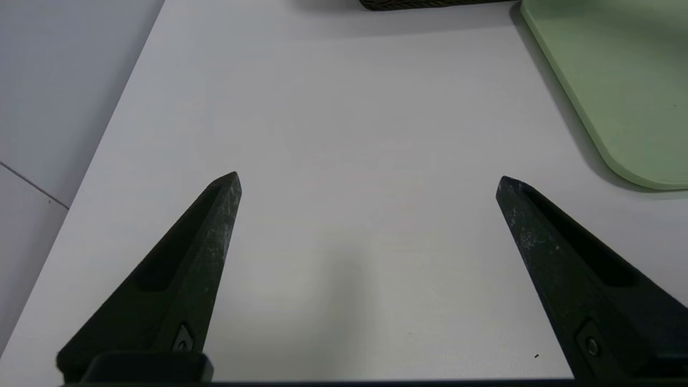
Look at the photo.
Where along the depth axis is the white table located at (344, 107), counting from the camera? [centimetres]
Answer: Around 32.1 cm
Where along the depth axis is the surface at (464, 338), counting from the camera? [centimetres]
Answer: Around 20.8 cm
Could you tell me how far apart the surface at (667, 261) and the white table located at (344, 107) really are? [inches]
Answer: Around 10.4 in
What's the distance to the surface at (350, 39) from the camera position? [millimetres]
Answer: Around 377 mm
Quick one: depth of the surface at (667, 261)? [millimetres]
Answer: Around 223 mm
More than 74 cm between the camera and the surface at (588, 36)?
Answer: Nope
